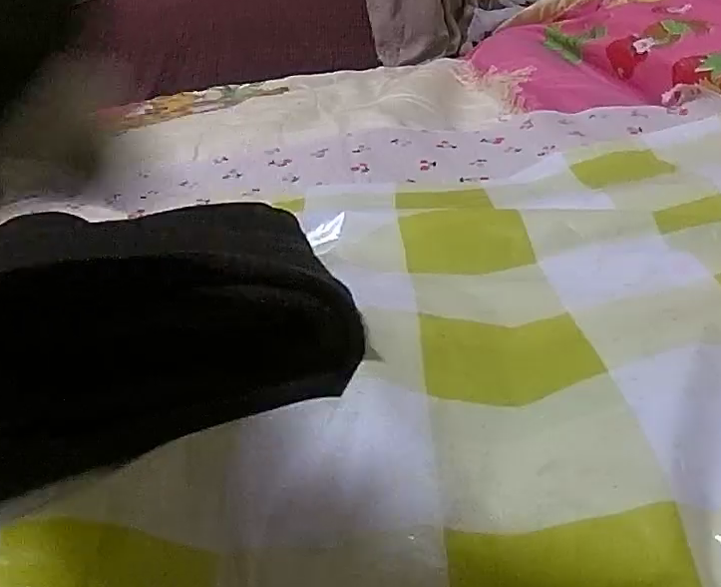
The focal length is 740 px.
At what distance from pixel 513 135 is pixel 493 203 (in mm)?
154

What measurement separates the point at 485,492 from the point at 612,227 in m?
0.21

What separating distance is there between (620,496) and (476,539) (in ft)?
0.11

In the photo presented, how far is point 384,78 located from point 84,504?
2.488 feet

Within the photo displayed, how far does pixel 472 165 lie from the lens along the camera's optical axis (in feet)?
1.63

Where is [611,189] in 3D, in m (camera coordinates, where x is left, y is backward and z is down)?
(-0.135, -0.390, -0.061)

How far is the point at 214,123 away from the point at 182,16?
4.720 feet

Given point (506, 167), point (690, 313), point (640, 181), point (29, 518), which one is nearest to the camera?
point (29, 518)

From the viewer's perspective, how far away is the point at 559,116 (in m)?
0.56

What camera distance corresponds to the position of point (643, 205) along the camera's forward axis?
1.163ft

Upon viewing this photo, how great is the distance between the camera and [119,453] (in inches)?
7.30

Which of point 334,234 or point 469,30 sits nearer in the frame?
point 334,234

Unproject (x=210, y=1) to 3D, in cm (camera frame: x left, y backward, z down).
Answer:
(44.6, -197.9, -83.7)

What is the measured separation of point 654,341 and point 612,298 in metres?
0.04

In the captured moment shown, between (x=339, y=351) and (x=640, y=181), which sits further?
(x=640, y=181)

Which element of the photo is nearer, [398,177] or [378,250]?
[378,250]

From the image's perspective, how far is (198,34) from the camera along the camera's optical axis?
1.99 metres

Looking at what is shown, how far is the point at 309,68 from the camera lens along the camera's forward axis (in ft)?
6.54

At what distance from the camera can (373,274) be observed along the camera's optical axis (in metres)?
0.32

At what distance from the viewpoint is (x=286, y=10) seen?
6.467 ft

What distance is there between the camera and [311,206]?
0.45m

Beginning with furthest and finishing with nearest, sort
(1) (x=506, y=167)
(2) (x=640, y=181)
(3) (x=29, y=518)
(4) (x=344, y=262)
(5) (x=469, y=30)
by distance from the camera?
(5) (x=469, y=30) > (1) (x=506, y=167) > (2) (x=640, y=181) > (4) (x=344, y=262) > (3) (x=29, y=518)

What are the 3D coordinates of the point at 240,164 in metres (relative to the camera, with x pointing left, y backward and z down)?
(0.091, -0.551, -0.098)
